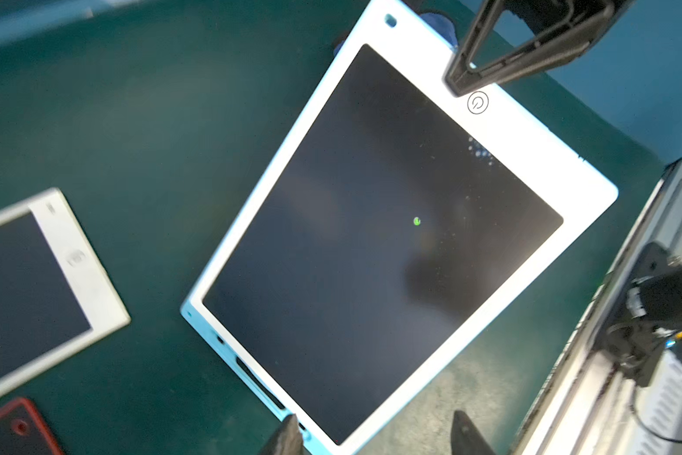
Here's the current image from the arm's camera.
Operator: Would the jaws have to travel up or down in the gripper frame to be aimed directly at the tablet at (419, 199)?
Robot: To aim directly at the tablet at (419, 199), the end effector must shift, in its own frame, up.
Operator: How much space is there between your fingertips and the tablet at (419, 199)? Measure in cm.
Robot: Measured from the fingertips, the tablet at (419, 199) is 12.7 cm away.
